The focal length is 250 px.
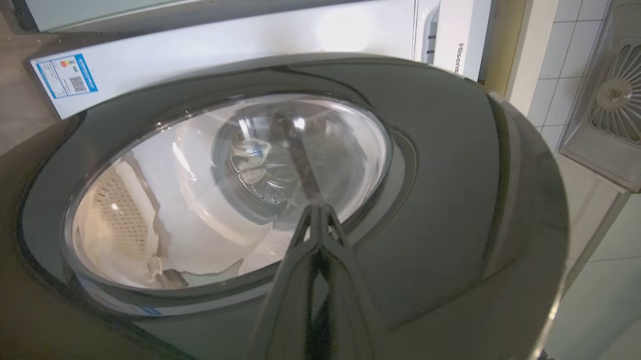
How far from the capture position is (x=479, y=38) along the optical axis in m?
0.397

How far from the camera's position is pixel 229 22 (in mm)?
383

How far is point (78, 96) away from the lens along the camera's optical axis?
1.494 feet

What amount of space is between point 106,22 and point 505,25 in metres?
0.663

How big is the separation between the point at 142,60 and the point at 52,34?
7.13 inches

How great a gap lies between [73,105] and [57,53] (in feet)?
0.319

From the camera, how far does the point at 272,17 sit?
38.2 centimetres

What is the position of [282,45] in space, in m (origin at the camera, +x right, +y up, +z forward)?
(-0.059, 0.212, 0.395)

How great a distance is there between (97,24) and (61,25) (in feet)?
0.249

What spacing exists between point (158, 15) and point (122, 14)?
6.2cm

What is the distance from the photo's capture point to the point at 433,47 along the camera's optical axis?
39.1 centimetres

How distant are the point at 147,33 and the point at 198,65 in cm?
9.7

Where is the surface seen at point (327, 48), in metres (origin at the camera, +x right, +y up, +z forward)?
(0.015, 0.204, 0.391)

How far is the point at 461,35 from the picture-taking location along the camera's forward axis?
381 millimetres

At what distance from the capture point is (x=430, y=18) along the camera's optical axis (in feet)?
1.222

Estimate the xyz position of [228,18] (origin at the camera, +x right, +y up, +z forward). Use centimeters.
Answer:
(-14.5, 25.2, 38.5)

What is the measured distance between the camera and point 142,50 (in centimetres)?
40.6

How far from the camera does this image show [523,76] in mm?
399
